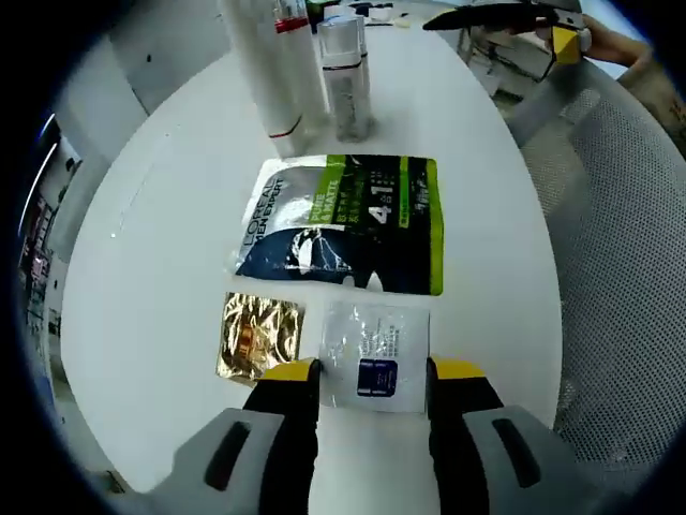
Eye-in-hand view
What's the camera depth reading for the crinkled gold foil sachet at (x=257, y=338)?
[A] 13.4 centimeters [B] 21.3 centimeters
Answer: A
What's the camera depth reading for pixel (x=310, y=89)?
[A] 28.3 centimeters [B] 10.0 centimeters [C] 16.8 centimeters
Answer: C
What's the camera depth reading for pixel (x=515, y=318)?
[A] 12.9 centimeters [B] 5.9 centimeters
Answer: A
What's the camera depth reading for the dark blue label at (x=372, y=365)?
[A] 8.8 centimeters [B] 12.6 centimeters [C] 25.7 centimeters [D] 18.0 centimeters
Answer: B
